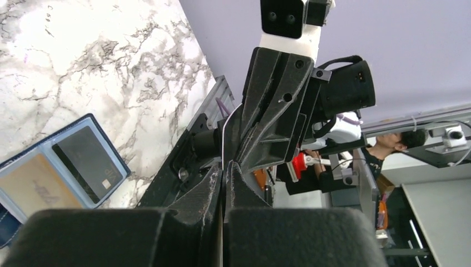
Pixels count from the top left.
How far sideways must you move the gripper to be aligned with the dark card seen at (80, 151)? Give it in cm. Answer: Maybe 18.1 cm to the left.
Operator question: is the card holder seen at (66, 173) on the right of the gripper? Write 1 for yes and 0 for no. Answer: 0
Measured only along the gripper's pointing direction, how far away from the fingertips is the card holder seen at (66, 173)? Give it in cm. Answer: Approximately 6.0 cm.
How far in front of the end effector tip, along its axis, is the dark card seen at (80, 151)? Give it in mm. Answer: 91 mm from the fingertips.
